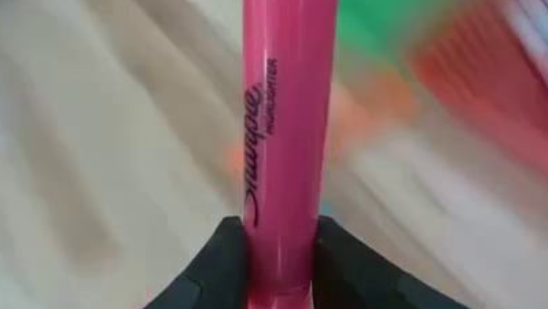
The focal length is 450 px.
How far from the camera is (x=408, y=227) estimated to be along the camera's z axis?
0.858 feet

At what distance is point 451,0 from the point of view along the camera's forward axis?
292 mm

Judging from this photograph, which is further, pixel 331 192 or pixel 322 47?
pixel 331 192

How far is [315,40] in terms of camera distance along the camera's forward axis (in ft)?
0.26

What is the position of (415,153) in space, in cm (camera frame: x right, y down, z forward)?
(8.4, -0.1, 27.3)

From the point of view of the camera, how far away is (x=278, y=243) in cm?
9.2

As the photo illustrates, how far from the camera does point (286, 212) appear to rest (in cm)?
9.0

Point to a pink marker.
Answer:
(284,70)

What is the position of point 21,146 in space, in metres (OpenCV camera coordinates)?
(-0.235, -0.008, 0.394)

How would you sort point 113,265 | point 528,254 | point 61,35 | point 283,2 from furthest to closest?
point 61,35, point 113,265, point 528,254, point 283,2

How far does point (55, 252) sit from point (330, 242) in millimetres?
320

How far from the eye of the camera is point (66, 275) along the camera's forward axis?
0.33 m

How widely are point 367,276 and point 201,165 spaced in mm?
256

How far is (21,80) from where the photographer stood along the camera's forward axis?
42.1cm

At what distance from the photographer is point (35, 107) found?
40.2 centimetres

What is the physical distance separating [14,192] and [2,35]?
0.625 ft

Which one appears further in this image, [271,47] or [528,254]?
[528,254]

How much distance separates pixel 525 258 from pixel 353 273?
0.20 meters
